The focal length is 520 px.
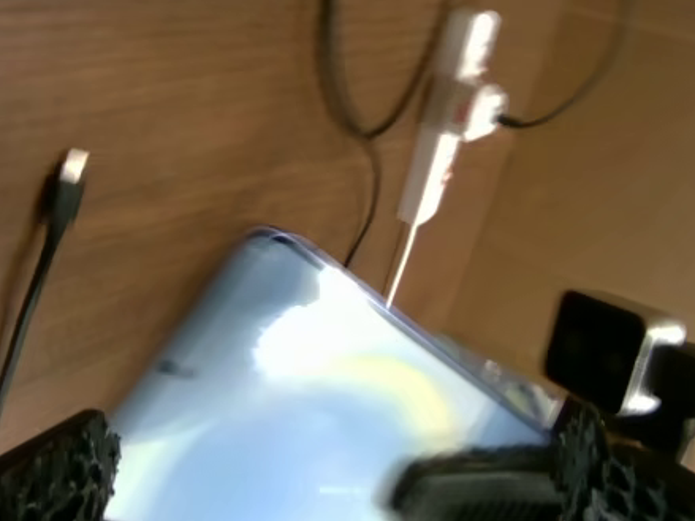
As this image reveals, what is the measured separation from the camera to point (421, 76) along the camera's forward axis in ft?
1.47

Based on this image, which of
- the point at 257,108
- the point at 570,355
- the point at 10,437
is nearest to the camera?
the point at 570,355

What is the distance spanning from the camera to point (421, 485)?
15.5 centimetres

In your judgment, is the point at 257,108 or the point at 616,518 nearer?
the point at 616,518

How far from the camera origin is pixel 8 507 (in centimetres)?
6.7

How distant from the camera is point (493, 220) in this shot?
2.956ft

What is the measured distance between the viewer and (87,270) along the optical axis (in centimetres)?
23.8

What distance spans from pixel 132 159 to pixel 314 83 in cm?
13.6

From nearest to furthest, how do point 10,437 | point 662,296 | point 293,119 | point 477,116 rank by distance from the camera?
point 10,437
point 293,119
point 477,116
point 662,296

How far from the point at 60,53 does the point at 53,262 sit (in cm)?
8.7

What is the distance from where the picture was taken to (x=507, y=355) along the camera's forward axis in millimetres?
962

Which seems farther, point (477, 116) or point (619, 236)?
point (619, 236)

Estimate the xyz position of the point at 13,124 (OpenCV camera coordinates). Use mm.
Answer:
(-120, -49, 183)

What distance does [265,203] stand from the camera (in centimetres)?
33.3

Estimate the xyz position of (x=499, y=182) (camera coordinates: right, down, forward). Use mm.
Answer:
(259, -132, 875)

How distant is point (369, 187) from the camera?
0.46 m

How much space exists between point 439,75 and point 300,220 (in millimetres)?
202

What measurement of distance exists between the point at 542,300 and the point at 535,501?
2.552 feet

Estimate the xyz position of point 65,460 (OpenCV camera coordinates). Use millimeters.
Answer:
(-44, 31, 79)

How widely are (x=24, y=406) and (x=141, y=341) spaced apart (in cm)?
6.6

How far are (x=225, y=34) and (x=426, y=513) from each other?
0.22m

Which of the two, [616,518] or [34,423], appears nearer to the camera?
[616,518]

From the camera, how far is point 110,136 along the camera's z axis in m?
0.22
